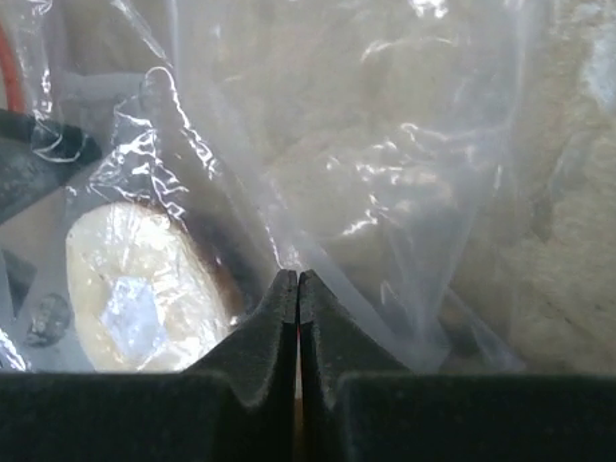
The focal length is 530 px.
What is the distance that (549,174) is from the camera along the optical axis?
0.305ft

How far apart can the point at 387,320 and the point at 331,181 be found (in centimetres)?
4.0

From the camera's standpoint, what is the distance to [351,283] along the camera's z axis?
0.146 metres

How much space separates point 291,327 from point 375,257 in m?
0.041

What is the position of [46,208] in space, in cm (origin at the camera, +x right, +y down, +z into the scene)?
(-12.4, -1.1, 24.5)

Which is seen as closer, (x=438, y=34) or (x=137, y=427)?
(x=137, y=427)

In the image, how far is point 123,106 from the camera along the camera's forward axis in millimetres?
195

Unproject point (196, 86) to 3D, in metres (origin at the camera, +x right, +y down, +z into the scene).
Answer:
(-0.036, -0.046, 0.167)

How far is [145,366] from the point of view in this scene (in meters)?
0.168

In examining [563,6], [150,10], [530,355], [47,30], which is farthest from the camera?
[47,30]

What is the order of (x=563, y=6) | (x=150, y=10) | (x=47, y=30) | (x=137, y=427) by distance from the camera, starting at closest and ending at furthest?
(x=137, y=427)
(x=563, y=6)
(x=150, y=10)
(x=47, y=30)

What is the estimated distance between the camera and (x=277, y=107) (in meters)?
0.144

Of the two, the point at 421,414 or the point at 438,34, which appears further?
the point at 438,34

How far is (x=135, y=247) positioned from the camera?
0.165 meters

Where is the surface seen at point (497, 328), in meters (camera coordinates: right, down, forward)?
(0.040, 0.021, 0.111)

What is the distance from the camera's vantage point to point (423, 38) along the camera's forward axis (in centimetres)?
10.2

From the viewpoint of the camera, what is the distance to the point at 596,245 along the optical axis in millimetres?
91

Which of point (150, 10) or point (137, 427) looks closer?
point (137, 427)

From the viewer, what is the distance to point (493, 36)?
0.297 ft

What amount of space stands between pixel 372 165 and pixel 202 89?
0.067 m

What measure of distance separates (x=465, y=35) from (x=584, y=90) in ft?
0.076

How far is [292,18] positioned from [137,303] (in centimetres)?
9.9
